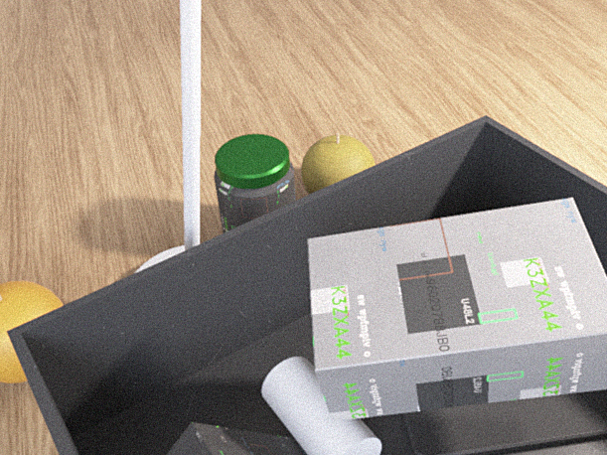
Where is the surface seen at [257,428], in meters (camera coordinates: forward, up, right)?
(0.497, -0.144, -0.033)

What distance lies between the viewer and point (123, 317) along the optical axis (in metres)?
0.461

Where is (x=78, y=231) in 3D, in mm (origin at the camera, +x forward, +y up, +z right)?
(673, -4, -220)

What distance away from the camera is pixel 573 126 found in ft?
2.524

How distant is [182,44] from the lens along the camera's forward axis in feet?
1.356

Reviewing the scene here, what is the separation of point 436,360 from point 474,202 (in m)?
0.280

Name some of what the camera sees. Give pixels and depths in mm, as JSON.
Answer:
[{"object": "cylinder", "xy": [315, 425], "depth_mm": 423}, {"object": "jar", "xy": [252, 178], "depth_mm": 570}, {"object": "box", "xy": [462, 312], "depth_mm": 384}]

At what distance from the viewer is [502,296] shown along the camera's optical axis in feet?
1.266

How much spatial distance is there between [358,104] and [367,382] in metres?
0.494

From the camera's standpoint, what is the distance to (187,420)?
504 millimetres

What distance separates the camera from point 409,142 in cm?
76.1

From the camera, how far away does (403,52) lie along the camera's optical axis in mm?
916

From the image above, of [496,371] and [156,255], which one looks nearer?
[496,371]

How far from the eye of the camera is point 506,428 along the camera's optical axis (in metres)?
0.480

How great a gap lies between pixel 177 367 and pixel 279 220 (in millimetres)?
138

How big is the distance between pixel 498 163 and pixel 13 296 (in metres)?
0.396

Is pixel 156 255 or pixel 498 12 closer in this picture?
pixel 156 255
